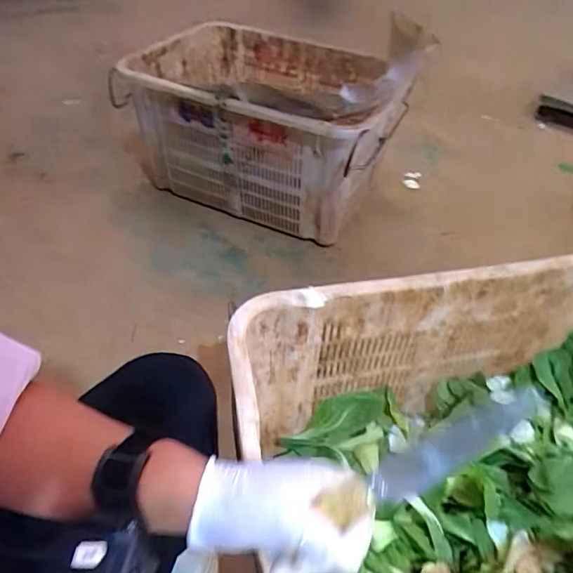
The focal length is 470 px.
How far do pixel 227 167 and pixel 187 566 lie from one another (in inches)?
33.39

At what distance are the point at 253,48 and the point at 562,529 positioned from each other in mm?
1292

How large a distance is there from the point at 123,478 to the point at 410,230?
1188 mm

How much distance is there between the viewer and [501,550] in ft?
2.251

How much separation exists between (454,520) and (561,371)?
0.310m

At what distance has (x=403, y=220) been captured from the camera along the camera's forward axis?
1.363m

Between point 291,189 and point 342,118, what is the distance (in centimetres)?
20.1

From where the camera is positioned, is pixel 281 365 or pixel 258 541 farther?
pixel 281 365

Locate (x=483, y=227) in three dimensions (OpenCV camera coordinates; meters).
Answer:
(0.651, -0.196, 1.547)

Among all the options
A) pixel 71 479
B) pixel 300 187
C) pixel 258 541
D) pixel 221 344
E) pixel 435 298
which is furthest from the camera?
pixel 300 187

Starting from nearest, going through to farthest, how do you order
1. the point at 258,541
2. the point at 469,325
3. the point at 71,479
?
1. the point at 258,541
2. the point at 71,479
3. the point at 469,325

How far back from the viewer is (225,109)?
1.032 meters

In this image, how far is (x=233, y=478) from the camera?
0.309 m

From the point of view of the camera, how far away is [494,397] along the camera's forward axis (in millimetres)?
813

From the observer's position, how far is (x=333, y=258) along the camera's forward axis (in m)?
1.253

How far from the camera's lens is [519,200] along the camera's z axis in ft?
5.091

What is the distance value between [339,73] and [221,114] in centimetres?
40.4

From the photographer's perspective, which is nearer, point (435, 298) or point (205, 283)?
point (435, 298)

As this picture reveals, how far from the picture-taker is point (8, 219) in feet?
4.153

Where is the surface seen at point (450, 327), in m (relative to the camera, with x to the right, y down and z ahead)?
(0.255, 0.064, 0.727)

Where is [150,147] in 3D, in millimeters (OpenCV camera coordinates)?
(-368, -377, 1267)

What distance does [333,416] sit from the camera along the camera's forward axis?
0.797 meters

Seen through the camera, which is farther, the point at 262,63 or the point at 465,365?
the point at 262,63
